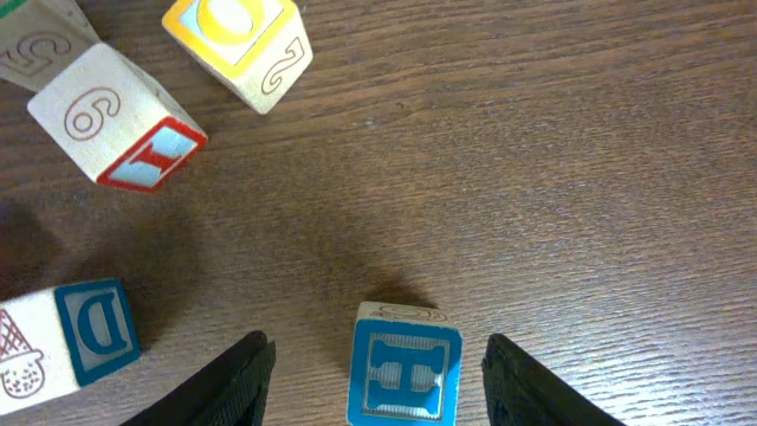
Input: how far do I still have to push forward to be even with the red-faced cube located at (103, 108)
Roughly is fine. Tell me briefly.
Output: Roughly 4 cm ahead of the tips.
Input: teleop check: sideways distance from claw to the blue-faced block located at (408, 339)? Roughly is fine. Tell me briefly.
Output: Around 1 cm to the right.
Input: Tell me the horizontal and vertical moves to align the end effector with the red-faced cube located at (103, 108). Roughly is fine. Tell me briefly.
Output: Move the gripper 8 cm to the left and 5 cm up.
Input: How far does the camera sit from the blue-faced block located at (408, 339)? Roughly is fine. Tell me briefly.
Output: Roughly 10 cm.
